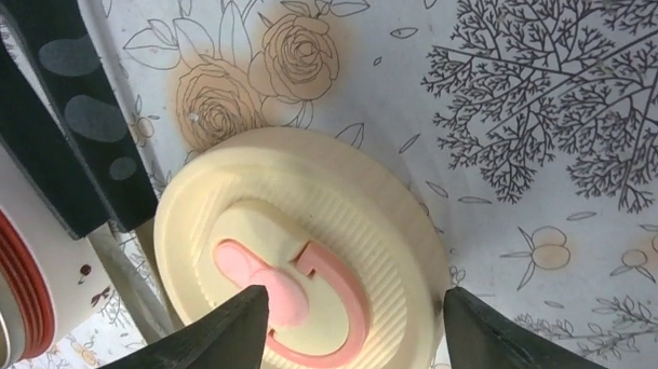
Q: Figure out whether the cream-lidded bowl near 1,283 lies left or right of the hand. Return JSON.
A: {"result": "left"}
Q: how far is the cream lid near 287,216 off the gripper centerline, left or right? Answer in inches. Return JSON. Use signs: + is right.
A: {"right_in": -0.9}
Q: If the hand keeps moving straight where it points, how far until the fingertips are level with the cream lid? Answer in inches. Return JSON.
A: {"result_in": 0.9}
Q: Forward distance along the approach axis, fingertips to the cream-lidded bowl near 1,283? Answer in inches. Return JSON.
A: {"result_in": 0.5}
